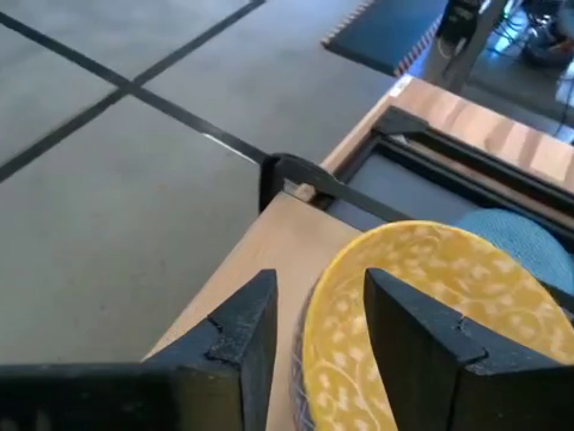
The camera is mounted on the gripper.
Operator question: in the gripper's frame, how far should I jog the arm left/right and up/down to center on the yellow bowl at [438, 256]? 6.2 cm right; 2.4 cm down.
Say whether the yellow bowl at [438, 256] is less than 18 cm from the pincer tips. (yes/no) Yes.
